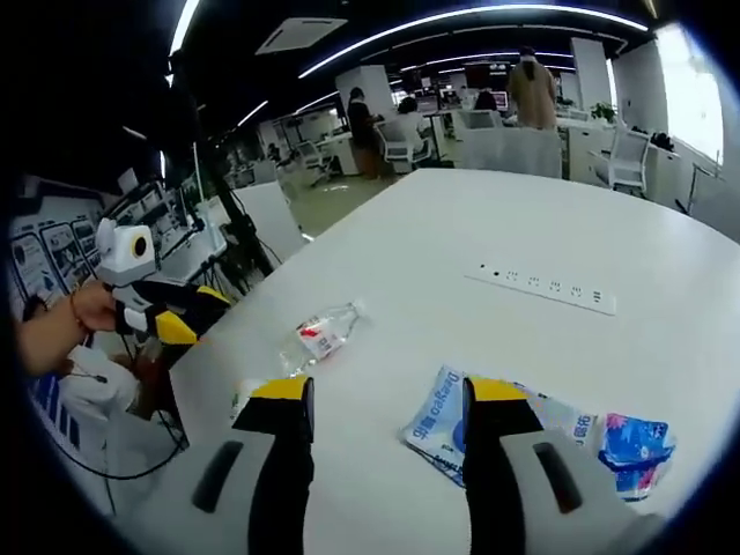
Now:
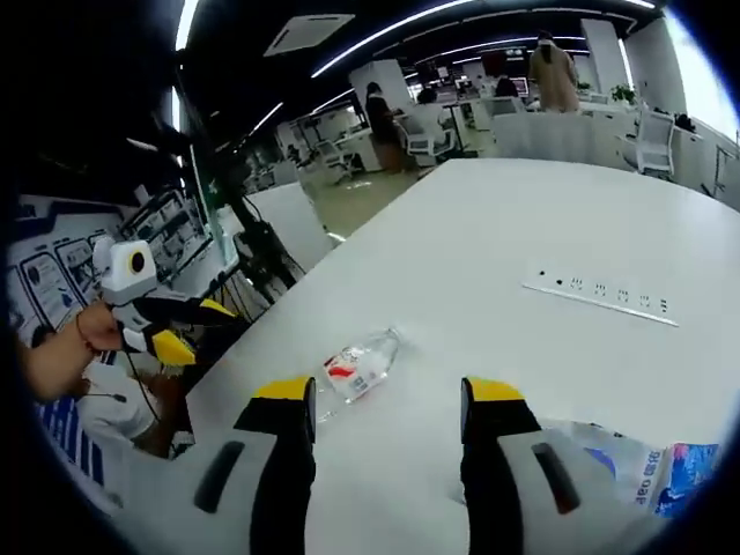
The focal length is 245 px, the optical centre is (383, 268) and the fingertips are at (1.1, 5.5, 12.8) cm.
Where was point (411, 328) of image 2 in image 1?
[370, 304]
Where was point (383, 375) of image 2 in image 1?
[343, 339]
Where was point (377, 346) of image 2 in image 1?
[339, 316]
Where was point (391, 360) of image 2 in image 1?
[350, 328]
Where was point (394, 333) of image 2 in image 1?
[354, 307]
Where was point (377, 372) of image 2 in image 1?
[338, 336]
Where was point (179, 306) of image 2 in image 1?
[177, 291]
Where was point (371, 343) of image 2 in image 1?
[334, 314]
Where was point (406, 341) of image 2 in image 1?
[364, 314]
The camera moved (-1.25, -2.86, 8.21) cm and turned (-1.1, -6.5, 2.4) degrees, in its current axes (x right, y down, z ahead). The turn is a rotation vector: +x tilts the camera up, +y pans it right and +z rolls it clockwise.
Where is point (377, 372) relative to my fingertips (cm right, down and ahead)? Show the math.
In image 1: (338, 336)
Lens distortion: too large to triangulate
Depth by eye ≈ 27.2 cm
Right of the camera ≈ -0.7 cm
Down from the camera ≈ 12.4 cm
From the fingertips = (right, down, depth) - fingertips = (-0.7, 12.4, 27.2) - (1.1, 5.5, 12.8) = (-1.8, 6.9, 14.4) cm
Would closing now pinch that exact spot? no
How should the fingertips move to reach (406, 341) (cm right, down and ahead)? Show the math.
In image 1: (364, 314)
Lens distortion: small
With the camera's turn undone = (364, 314) rotated by (1.1, 6.5, -2.4) degrees = (394, 309)
Disparity in y = 309 - 341 = -32 px
Pixels from centre = 309 - 268 = 41 px
Depth = (focal length · move down - pixels from centre · move ahead) / disparity = (245 · (-2.86) - 41 · 8.21) / (-32) = (-700.7 - 336.61) / (-32) = -1037.31 / (-32) = 32.4 cm
Right of the camera ≈ 3.2 cm
Down from the camera ≈ 10.0 cm
From the fingertips = (right, down, depth) - fingertips = (3.2, 10.0, 32.4) - (1.1, 5.5, 12.8) = (2.1, 4.5, 19.6) cm
Would closing now pinch that exact spot? no
